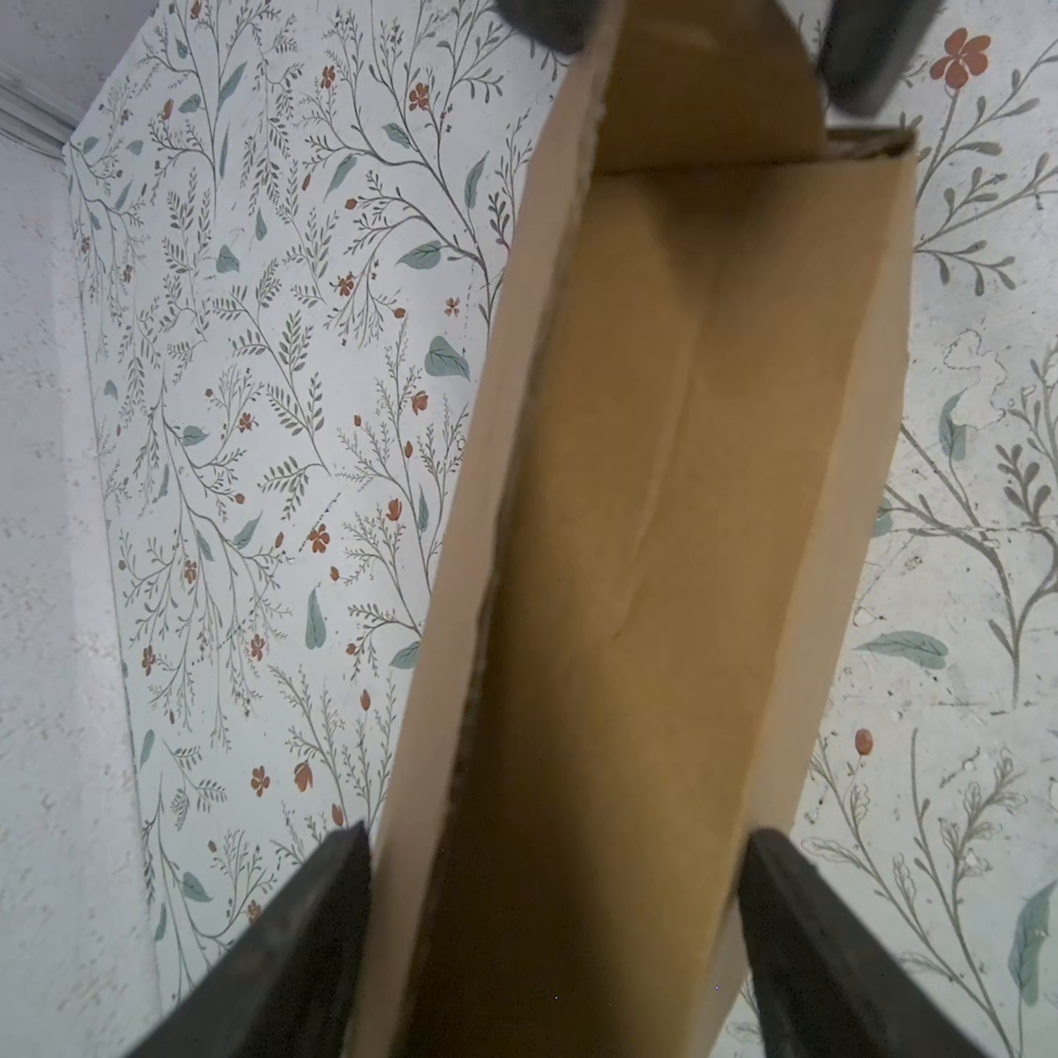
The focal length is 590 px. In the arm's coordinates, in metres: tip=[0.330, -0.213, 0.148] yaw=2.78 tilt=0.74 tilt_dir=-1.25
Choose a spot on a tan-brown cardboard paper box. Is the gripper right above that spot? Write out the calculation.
Tan-brown cardboard paper box: pixel (678, 457)
Spot straight below the gripper: (564, 857)
Gap right in the picture ≈ 0.023 m
Gap up in the picture ≈ 0.058 m
Picture right, in the arm's axes = (cos(yaw), sin(yaw)) = (cos(2.78), sin(2.78)) = (-0.935, 0.354)
Picture up, in the arm's axes = (-sin(yaw), cos(yaw)) = (-0.354, -0.935)
Move = gap right × picture right + gap up × picture up = 0.023 × (-0.935, 0.354) + 0.058 × (-0.354, -0.935) = (-0.042, -0.046) m
Goal = tip + move = (0.330, -0.213) + (-0.042, -0.046) = (0.288, -0.259) m
Distance to move = √((-0.042)² + (-0.046)²) = 0.062 m
Lined up (within 0.02 m)? 0.062 ≥ 0.02, so no
